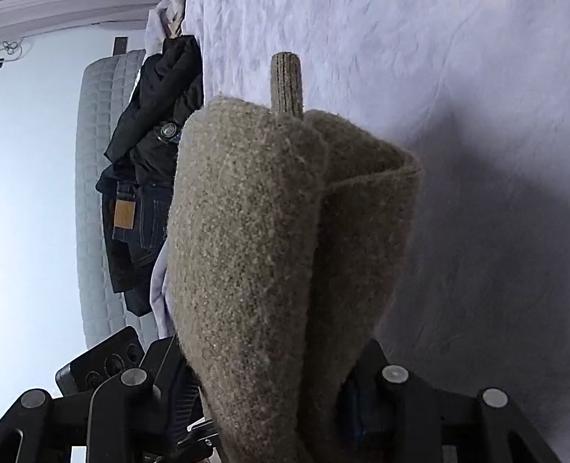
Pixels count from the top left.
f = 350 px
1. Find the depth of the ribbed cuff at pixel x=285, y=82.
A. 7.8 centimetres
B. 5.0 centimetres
A. 7.8 centimetres
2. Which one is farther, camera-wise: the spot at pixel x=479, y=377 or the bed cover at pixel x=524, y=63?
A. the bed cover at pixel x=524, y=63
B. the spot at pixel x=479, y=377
B. the spot at pixel x=479, y=377
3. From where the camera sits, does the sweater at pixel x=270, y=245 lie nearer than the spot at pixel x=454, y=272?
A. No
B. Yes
B. Yes
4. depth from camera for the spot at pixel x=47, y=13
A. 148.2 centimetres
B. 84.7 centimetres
A. 148.2 centimetres
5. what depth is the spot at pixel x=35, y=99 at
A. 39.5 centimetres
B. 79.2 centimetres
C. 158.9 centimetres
C. 158.9 centimetres
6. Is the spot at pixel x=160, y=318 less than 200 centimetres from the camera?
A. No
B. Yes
B. Yes
